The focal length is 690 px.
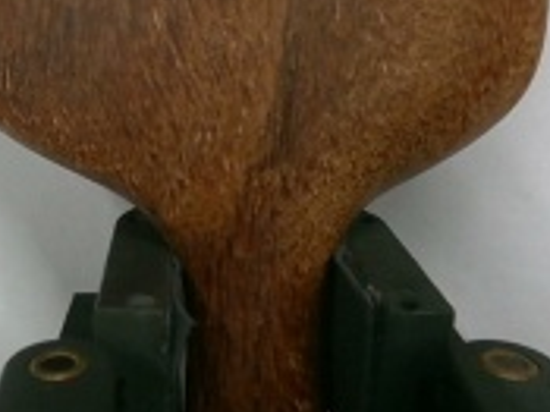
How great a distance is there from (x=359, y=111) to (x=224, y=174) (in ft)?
0.05

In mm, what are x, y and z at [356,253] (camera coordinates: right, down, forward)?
(9, 6, 82)

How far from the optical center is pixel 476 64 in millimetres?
74

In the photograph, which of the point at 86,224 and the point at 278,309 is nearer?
the point at 278,309

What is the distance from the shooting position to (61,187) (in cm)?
10.9

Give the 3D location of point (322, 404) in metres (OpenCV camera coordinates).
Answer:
(0.005, 0.023, 0.081)

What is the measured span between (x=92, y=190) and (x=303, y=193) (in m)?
0.05

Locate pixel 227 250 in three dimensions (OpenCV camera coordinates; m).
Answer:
(-0.005, 0.005, 0.073)

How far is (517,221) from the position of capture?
12.1cm

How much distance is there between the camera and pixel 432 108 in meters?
0.07

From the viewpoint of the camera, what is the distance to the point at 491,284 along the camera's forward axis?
0.389ft

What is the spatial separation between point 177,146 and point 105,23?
0.047 feet

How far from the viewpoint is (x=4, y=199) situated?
10.6 centimetres

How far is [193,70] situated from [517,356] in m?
0.04

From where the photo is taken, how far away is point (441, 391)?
7.2cm

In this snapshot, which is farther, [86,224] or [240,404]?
[86,224]

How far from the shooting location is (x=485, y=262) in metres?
0.12

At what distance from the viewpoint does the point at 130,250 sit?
8.0cm
